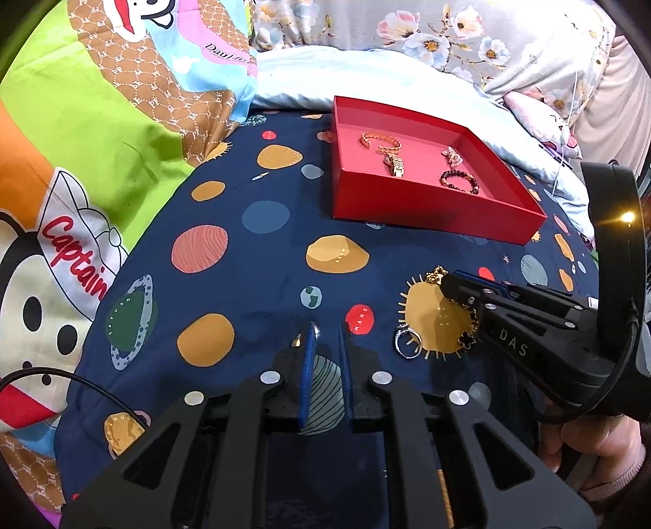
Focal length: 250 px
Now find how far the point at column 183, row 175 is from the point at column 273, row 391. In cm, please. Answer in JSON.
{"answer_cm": 26.5}
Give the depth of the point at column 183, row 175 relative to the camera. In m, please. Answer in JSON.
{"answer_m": 0.240}
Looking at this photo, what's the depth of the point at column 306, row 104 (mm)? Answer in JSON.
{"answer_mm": 358}
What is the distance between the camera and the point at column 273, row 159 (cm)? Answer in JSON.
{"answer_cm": 26.6}
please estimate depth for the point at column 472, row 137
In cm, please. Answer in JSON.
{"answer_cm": 32.6}
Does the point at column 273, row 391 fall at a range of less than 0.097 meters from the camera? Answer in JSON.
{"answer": true}
